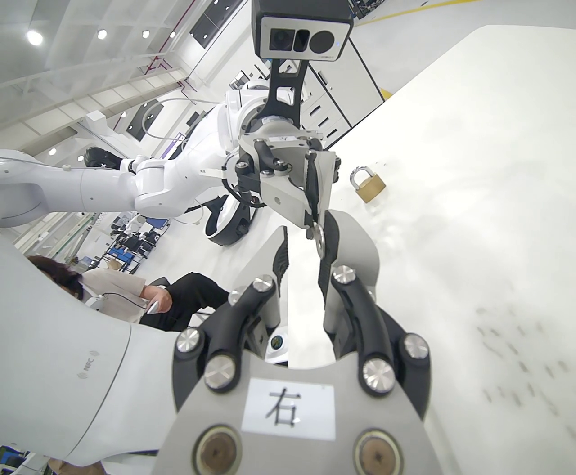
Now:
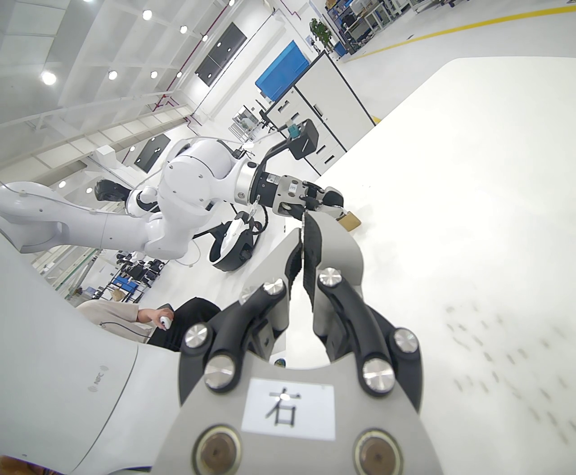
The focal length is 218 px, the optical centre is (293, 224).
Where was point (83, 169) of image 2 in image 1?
[73, 136]
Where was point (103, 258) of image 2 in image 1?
[98, 228]
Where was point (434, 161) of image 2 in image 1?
[464, 139]
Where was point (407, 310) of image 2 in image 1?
[429, 307]
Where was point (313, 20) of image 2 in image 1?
out of view
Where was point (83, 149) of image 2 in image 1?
[73, 115]
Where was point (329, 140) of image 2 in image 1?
[333, 112]
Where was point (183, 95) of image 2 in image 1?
[177, 57]
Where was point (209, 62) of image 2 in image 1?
[205, 21]
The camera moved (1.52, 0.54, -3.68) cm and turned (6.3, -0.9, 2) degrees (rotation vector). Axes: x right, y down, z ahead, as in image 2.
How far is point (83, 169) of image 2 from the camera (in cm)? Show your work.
Same point in image 1: (73, 136)
Lens distortion: too large to triangulate
Depth by eye ≈ 385.6 cm
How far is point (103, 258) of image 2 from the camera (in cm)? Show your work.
Same point in image 1: (98, 228)
Lens distortion: too large to triangulate
Depth by eye ≈ 433.0 cm
